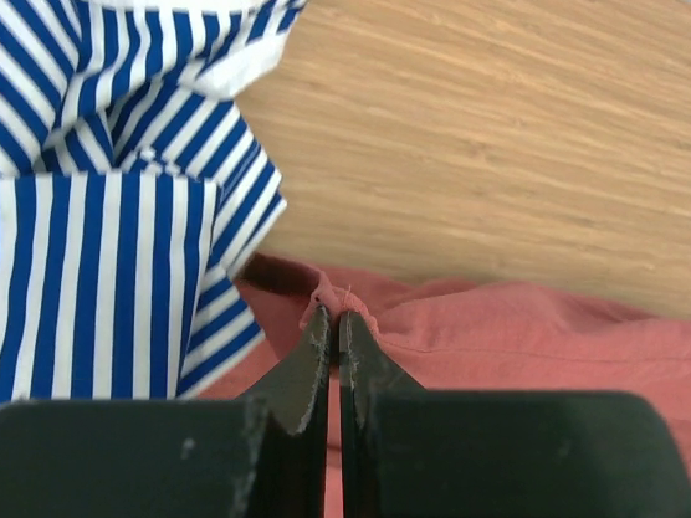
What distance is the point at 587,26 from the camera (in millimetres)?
335

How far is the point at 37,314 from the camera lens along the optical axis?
134 millimetres

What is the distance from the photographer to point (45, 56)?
14.4 cm

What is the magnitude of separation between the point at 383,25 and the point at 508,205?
0.129 metres

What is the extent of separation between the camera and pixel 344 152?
0.262m

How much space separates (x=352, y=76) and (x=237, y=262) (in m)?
0.138

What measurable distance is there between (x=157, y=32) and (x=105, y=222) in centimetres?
6.5

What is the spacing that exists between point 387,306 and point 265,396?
16.9 cm

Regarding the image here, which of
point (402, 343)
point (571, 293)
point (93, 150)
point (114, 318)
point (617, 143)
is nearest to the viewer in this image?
point (114, 318)

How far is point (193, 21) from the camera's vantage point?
0.523 ft

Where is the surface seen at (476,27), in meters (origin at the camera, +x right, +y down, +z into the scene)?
(0.082, -0.144, 0.303)

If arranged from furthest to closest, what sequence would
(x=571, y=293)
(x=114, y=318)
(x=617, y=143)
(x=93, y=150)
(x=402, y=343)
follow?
(x=617, y=143) > (x=571, y=293) > (x=402, y=343) > (x=93, y=150) > (x=114, y=318)

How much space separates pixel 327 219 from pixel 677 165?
271 millimetres

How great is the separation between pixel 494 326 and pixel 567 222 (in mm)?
98

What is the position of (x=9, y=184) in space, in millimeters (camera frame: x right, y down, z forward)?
(-95, -21, 138)

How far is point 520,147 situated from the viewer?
11.90 inches

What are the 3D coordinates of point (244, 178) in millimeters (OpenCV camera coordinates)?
(-40, -32, 193)

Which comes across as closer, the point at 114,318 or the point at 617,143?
the point at 114,318

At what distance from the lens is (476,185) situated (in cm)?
28.8

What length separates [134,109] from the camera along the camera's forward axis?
0.571ft

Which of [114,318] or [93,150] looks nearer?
[114,318]

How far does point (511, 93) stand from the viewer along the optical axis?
0.305m

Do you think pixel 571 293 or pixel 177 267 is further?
pixel 571 293
